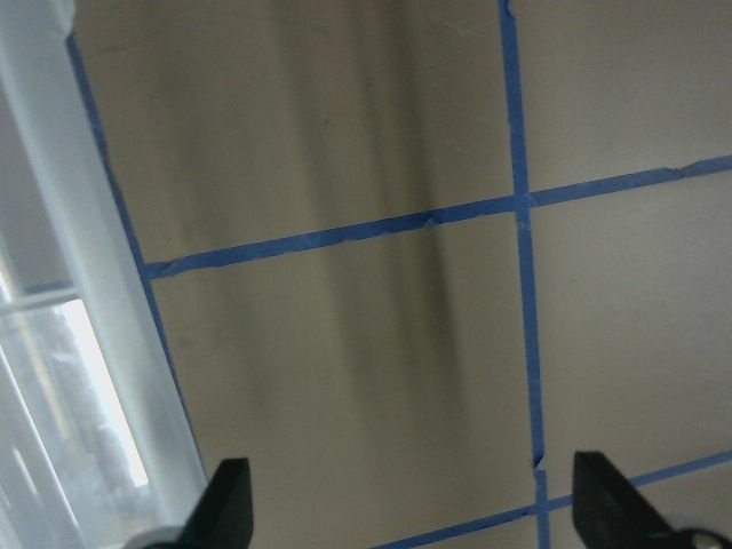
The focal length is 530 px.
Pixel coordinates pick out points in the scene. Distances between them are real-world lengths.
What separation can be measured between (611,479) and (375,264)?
21.8cm

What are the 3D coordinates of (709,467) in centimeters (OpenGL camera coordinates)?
(27.4, -16.0, -42.7)

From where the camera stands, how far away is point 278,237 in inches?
12.38

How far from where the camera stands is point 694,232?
365mm

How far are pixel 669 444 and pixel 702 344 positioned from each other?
84mm

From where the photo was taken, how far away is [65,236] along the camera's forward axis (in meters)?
0.293

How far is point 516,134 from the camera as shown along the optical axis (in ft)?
1.063

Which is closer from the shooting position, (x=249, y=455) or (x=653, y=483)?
(x=249, y=455)

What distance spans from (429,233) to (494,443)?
0.165 metres

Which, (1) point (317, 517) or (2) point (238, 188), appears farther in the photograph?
(1) point (317, 517)

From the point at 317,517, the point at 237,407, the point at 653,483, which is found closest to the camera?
the point at 237,407

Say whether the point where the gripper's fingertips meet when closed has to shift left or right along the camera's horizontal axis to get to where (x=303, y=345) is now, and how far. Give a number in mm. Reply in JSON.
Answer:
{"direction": "left", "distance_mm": 55}

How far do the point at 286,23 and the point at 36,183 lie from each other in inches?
6.29

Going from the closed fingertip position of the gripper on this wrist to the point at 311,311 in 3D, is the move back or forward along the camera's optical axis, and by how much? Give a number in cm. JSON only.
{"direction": "forward", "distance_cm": 17.1}

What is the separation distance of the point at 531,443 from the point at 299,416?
0.172 m

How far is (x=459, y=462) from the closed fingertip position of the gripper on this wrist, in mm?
241

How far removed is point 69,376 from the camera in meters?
0.314

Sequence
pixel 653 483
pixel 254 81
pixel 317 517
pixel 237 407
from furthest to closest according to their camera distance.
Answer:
1. pixel 653 483
2. pixel 317 517
3. pixel 237 407
4. pixel 254 81

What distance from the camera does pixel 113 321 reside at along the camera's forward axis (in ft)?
1.018

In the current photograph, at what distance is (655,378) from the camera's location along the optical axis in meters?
0.393

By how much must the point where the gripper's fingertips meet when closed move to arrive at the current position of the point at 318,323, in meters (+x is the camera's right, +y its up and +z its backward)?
(-0.045, 0.027, -0.174)

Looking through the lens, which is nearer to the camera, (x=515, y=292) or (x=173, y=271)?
(x=173, y=271)

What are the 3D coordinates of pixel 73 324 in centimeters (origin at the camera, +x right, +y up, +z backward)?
(-17.3, -3.1, -30.6)

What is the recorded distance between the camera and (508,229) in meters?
0.340

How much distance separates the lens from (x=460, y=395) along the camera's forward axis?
36.7 centimetres

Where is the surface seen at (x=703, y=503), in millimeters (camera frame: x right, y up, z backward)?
(276, -194, -437)
